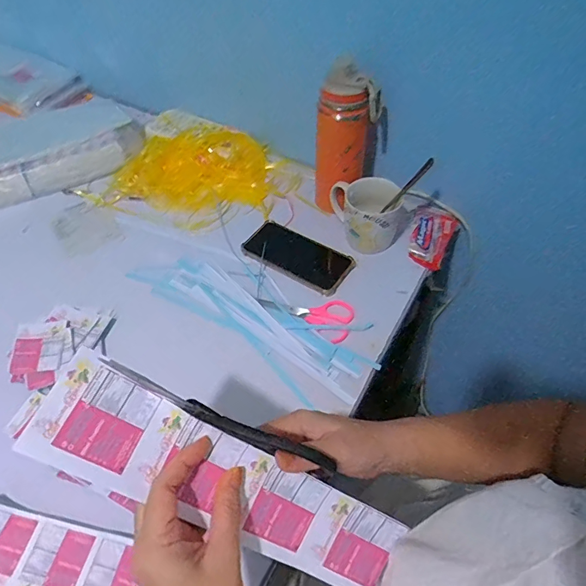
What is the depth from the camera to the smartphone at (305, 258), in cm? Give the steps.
Edges: (253, 233), (343, 280)
Actual size parallel to the image plane ≈ 15.4 cm
Size in the image = √((343 − 253)² + (280 − 233)²) = 102 px
Focal length ≈ 430 px
Distance = focal length × actual size / size in the image = 430 × 15.4 / 102 = 64.9 cm
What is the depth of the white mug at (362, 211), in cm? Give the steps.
Edges: (367, 177), (367, 254)
Actual size parallel to the image plane ≈ 11.8 cm
Size in the image = 254 − 177 = 77 px
Distance = focal length × actual size / size in the image = 430 × 11.8 / 77 = 65.9 cm
